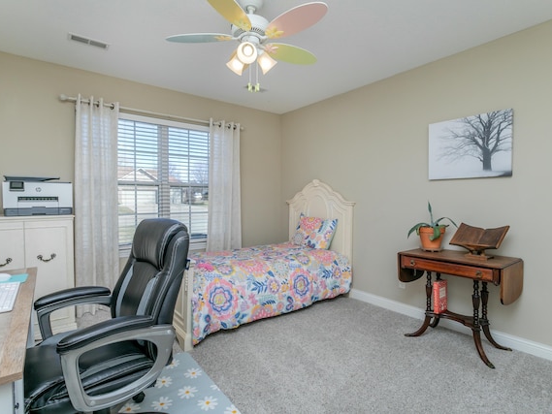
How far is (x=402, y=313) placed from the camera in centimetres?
326

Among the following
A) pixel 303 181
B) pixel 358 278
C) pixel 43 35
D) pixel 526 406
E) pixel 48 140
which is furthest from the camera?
pixel 303 181

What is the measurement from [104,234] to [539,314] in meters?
3.94

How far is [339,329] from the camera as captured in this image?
2870 millimetres

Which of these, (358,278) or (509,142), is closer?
(509,142)

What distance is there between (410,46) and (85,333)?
3.03 metres

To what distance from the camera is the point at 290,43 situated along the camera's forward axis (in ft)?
8.59

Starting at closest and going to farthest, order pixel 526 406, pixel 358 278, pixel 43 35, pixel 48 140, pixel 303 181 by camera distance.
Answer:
pixel 526 406 → pixel 43 35 → pixel 48 140 → pixel 358 278 → pixel 303 181

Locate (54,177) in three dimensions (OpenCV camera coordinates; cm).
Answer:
(-207, -27, 286)

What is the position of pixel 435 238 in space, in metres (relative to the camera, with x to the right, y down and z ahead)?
(1.41, 0.28, 2.77)

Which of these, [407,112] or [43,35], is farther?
[407,112]

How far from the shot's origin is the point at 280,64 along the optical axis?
9.93 feet

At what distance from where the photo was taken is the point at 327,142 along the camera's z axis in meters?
4.07

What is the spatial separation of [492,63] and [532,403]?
250cm

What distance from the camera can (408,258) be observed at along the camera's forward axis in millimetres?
2730

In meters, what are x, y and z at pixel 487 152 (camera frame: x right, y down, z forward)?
(1.79, -0.46, 2.65)

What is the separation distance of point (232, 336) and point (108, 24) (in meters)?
2.69

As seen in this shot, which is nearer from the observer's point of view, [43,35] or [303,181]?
[43,35]

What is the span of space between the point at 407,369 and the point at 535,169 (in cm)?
181

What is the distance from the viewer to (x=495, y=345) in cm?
251

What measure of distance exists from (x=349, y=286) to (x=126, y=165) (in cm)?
294

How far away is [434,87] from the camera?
9.85 ft

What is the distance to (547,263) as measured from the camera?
2368 millimetres
